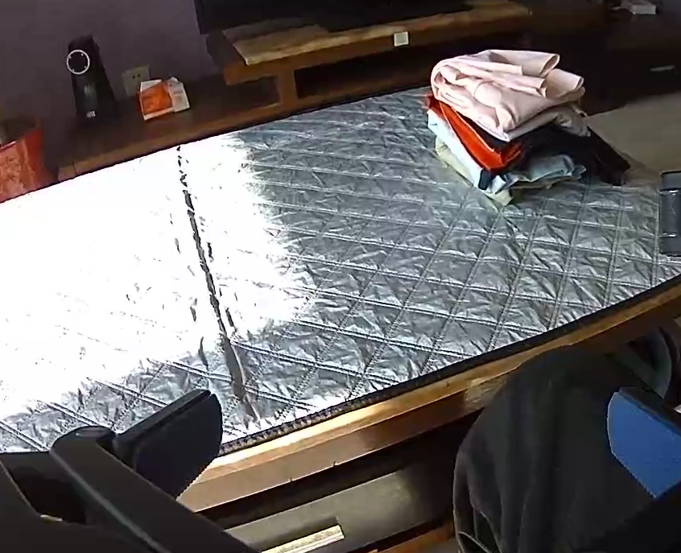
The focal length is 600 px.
Would you say the surface at [462, 365] sits under 35 cm away from the camera? (Y/N) Answer: N
Range to the silver quilted table cover seen at [136, 270]? I need it in centimetres. Round it. Answer: 75 cm
What distance separates the surface at [200, 500] from the camera? I need it in centimetres. Round it. Answer: 50 cm
